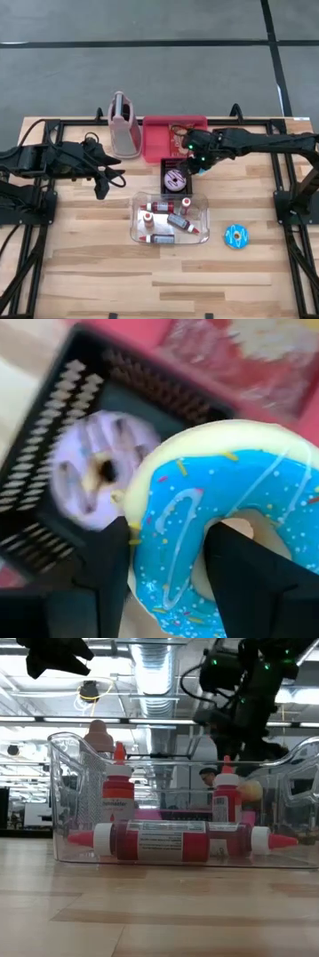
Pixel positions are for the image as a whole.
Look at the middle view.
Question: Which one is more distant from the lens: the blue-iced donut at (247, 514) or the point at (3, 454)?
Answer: the point at (3, 454)

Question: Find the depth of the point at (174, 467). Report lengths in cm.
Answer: around 9 centimeters

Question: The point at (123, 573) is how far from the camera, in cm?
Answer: around 9 centimeters

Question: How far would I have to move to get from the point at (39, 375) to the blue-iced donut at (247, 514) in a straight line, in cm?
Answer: around 20 centimeters

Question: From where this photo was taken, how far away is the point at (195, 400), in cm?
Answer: around 17 centimeters

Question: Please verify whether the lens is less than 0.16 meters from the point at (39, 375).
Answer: no

